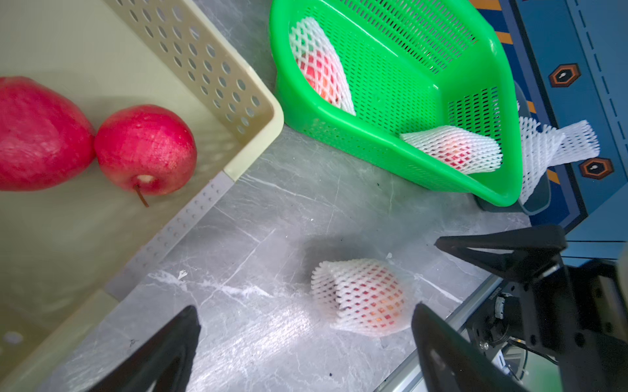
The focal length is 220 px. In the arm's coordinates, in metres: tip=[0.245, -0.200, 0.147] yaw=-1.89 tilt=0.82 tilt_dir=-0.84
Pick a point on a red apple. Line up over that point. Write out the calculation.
Red apple: at (46, 131)
Spot straight below the gripper: (242, 277)
Error right in the picture ≈ -0.125 m
Error up in the picture ≈ 0.087 m
Picture right, in the arm's axes = (cos(yaw), sin(yaw)) = (cos(-1.89), sin(-1.89)) = (-0.314, -0.949)
Picture up, in the arm's axes = (-sin(yaw), cos(yaw)) = (0.949, -0.314)
Move = error right × picture right + error up × picture up = -0.125 × (-0.314, -0.949) + 0.087 × (0.949, -0.314) = (0.122, 0.091) m
New position = tip + move = (0.245, -0.200) + (0.122, 0.091) = (0.367, -0.109) m
Length of the move = √(0.122² + 0.091²) = 0.152 m
Lined up before moving (within 0.02 m)? 0.152 ≥ 0.02, so no
